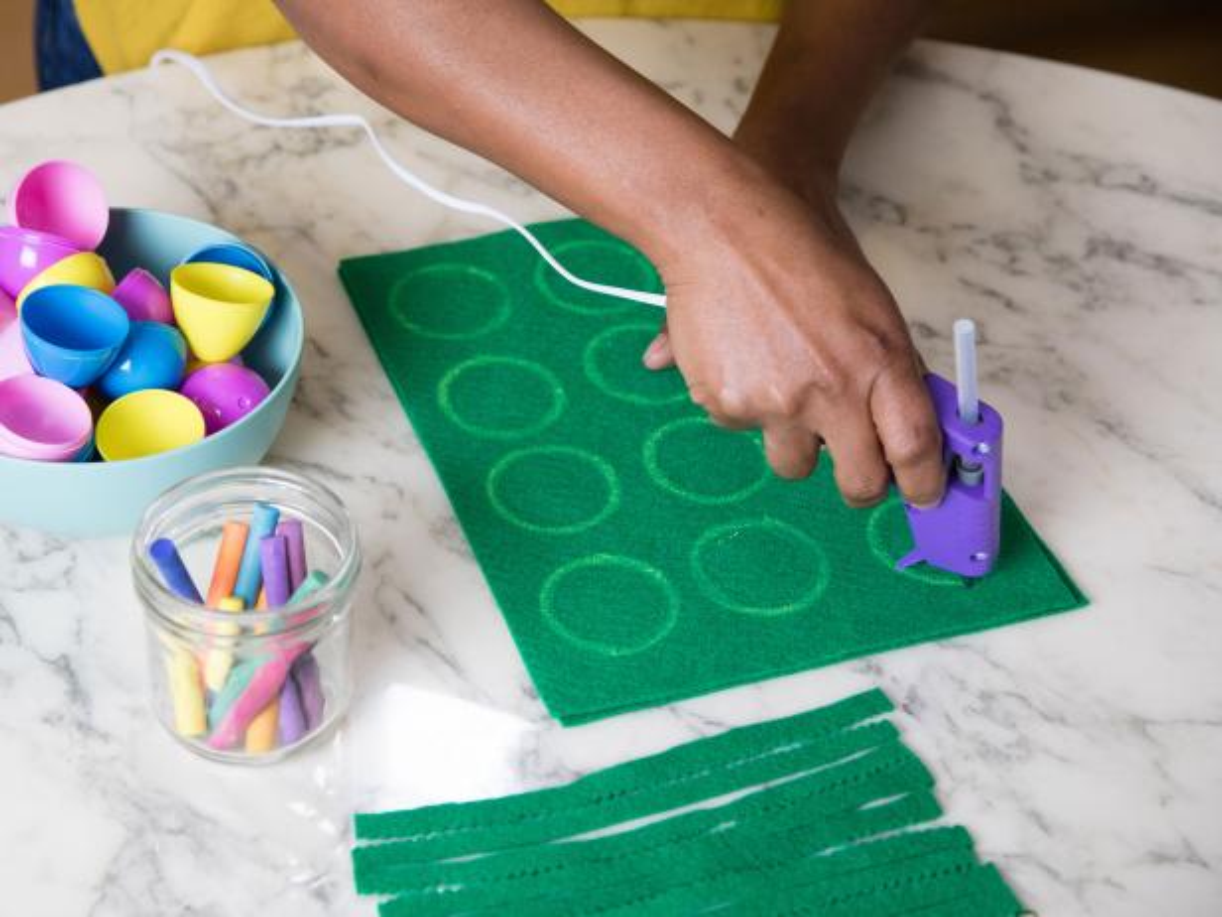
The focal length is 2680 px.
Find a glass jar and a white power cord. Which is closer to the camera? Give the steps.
Glass jar: pixel (231, 642), depth ≈ 95.3 cm
White power cord: pixel (399, 171), depth ≈ 121.4 cm
Comparison: 95.3 < 121.4
Closer to the camera: glass jar
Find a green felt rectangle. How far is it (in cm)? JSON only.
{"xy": [643, 489], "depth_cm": 110.0}
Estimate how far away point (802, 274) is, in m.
1.024
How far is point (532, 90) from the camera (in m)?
1.039
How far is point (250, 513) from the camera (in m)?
1.016
